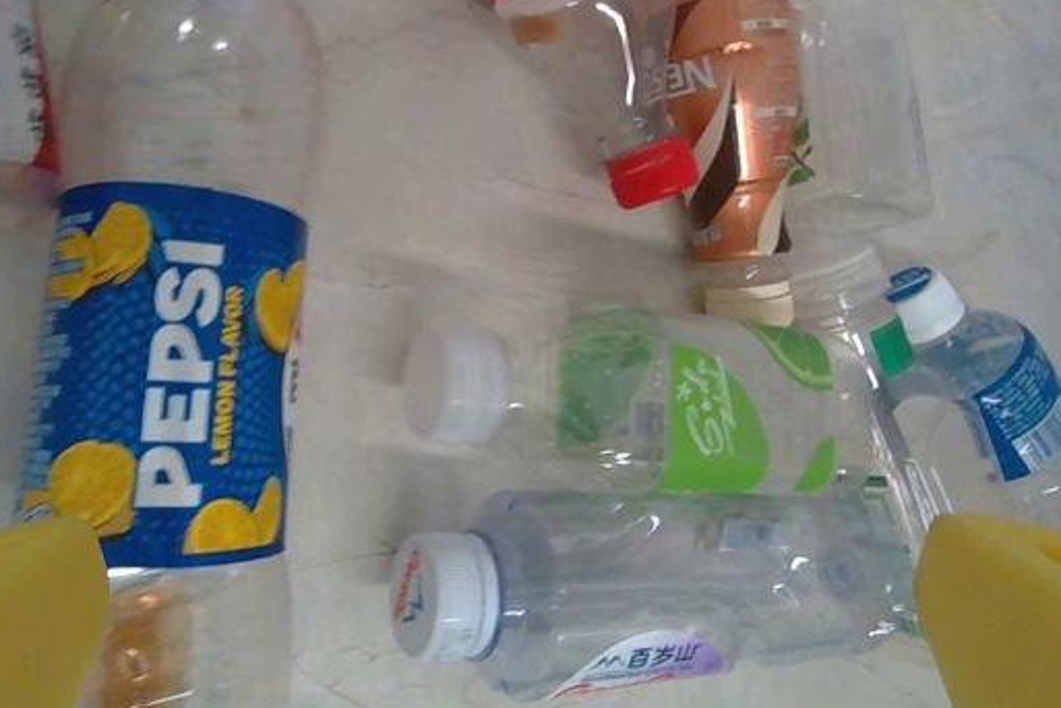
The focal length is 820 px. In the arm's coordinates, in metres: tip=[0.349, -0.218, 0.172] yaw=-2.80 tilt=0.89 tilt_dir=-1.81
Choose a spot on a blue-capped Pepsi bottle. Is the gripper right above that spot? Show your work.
Blue-capped Pepsi bottle: pixel (168, 355)
Spot straight below the gripper: (259, 518)
Offset right in the image ~ -0.022 m
Offset up in the image ~ 0.032 m
Image right, in the arm's axes = (cos(yaw), sin(yaw)) = (cos(-2.80), sin(-2.80)) = (-0.942, -0.335)
Image up, in the arm's axes = (-sin(yaw), cos(yaw)) = (0.335, -0.942)
Move = offset right * image right + offset up * image up = -0.022 * (-0.942, -0.335) + 0.032 * (0.335, -0.942) = (0.031, -0.023) m
Goal = tip + move = (0.349, -0.218) + (0.031, -0.023) = (0.380, -0.241) m
Length of the move = sqrt(0.031**2 + (-0.023)**2) = 0.039 m
Lined up (within 0.02 m)? 0.039 >= 0.02, so no
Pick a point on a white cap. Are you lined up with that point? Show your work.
White cap: pixel (443, 572)
Spot straight below the gripper: (259, 518)
Offset right in the image ~ 0.053 m
Offset up in the image ~ -0.016 m
Image right, in the arm's axes = (cos(yaw), sin(yaw)) = (cos(-2.80), sin(-2.80)) = (-0.942, -0.335)
Image up, in the arm's axes = (-sin(yaw), cos(yaw)) = (0.335, -0.942)
Move = offset right * image right + offset up * image up = 0.053 * (-0.942, -0.335) + (-0.016) * (0.335, -0.942) = (-0.055, -0.003) m
Goal = tip + move = (0.349, -0.218) + (-0.055, -0.003) = (0.294, -0.221) m
Length of the move = sqrt((-0.055)**2 + (-0.003)**2) = 0.055 m
Lined up (within 0.02 m)? 0.055 >= 0.02, so no
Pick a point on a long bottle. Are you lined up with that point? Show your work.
Long bottle: pixel (571, 593)
Spot straight below the gripper: (259, 518)
Offset right in the image ~ 0.085 m
Offset up in the image ~ -0.023 m
Image right, in the arm's axes = (cos(yaw), sin(yaw)) = (cos(-2.80), sin(-2.80)) = (-0.942, -0.335)
Image up, in the arm's axes = (-sin(yaw), cos(yaw)) = (0.335, -0.942)
Move = offset right * image right + offset up * image up = 0.085 * (-0.942, -0.335) + (-0.023) * (0.335, -0.942) = (-0.088, -0.007) m
Goal = tip + move = (0.349, -0.218) + (-0.088, -0.007) = (0.261, -0.225) m
Length of the move = sqrt((-0.088)**2 + (-0.007)**2) = 0.088 m
Lined up (within 0.02 m)? 0.088 >= 0.02, so no
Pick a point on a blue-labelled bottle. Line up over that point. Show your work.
Blue-labelled bottle: pixel (981, 363)
Spot straight below the gripper: (259, 518)
Offset right in the image ~ 0.292 m
Offset up in the image ~ 0.047 m
Image right, in the arm's axes = (cos(yaw), sin(yaw)) = (cos(-2.80), sin(-2.80)) = (-0.942, -0.335)
Image up, in the arm's axes = (-sin(yaw), cos(yaw)) = (0.335, -0.942)
Move = offset right * image right + offset up * image up = 0.292 * (-0.942, -0.335) + 0.047 * (0.335, -0.942) = (-0.259, -0.142) m
Goal = tip + move = (0.349, -0.218) + (-0.259, -0.142) = (0.090, -0.360) m
Length of the move = sqrt((-0.259)**2 + (-0.142)**2) = 0.295 m
Lined up before the move (within 0.02 m)? 0.295 >= 0.02, so no
